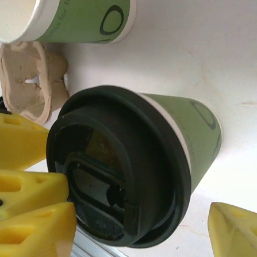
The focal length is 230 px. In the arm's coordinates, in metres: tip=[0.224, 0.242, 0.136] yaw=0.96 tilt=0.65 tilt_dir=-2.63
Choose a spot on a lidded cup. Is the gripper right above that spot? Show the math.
Lidded cup: pixel (187, 127)
Going straight down, the gripper lands at: (142, 213)
Offset right in the picture ≈ 0.000 m
Offset up in the picture ≈ 0.029 m
Picture right, in the arm's axes = (cos(yaw), sin(yaw)) = (cos(0.96), sin(0.96)) = (0.574, 0.819)
Picture up, in the arm's axes = (-sin(yaw), cos(yaw)) = (-0.819, 0.574)
Move = offset right × picture right + offset up × picture up = 0.000 × (0.574, 0.819) + 0.029 × (-0.819, 0.574) = (-0.024, 0.017) m
Goal = tip + move = (0.224, 0.242) + (-0.024, 0.017) = (0.200, 0.259) m
Distance to move = √((-0.024)² + 0.017²) = 0.029 m
Lined up (within 0.02 m)? 0.029 ≥ 0.02, so no
